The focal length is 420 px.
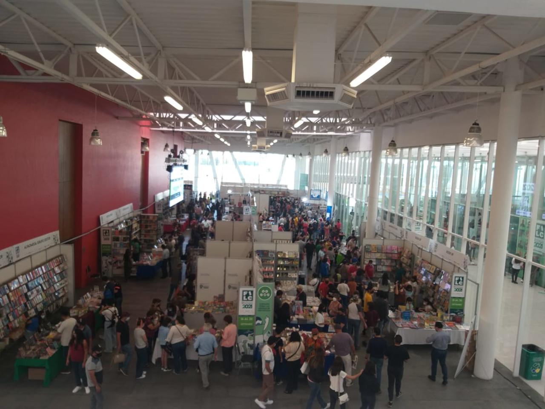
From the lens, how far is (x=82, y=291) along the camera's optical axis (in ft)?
41.5

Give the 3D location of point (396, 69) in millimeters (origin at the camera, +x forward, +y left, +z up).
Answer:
(9797, -2869, 3125)

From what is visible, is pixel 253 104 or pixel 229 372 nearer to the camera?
pixel 229 372

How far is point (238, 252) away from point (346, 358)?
18.3 ft

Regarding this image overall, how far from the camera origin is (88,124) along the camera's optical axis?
13.3m

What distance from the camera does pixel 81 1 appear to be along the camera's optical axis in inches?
248

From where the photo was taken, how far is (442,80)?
7191 millimetres

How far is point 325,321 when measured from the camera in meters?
8.98

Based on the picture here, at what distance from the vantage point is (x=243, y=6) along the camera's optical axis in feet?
18.1

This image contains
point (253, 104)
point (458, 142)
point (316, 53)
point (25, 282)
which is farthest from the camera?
point (253, 104)

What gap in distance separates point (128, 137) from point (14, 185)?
8.77 metres

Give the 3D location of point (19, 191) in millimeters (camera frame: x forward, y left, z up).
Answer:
(9492, 5669, 300)

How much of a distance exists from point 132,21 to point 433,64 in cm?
636

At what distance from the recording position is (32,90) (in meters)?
9.77

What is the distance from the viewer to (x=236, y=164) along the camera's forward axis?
40.9m

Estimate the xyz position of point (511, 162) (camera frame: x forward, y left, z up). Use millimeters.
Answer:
(7797, -4398, 772)

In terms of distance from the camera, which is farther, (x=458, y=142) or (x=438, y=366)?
(x=458, y=142)

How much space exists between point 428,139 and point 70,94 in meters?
11.0

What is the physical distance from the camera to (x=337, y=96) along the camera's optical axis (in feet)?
17.9

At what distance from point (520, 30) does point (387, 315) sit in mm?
6147

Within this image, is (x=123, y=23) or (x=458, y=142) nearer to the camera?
(x=123, y=23)

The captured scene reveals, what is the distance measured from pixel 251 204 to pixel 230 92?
9.62 metres

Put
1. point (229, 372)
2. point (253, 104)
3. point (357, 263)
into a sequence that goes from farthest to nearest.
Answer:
1. point (253, 104)
2. point (357, 263)
3. point (229, 372)
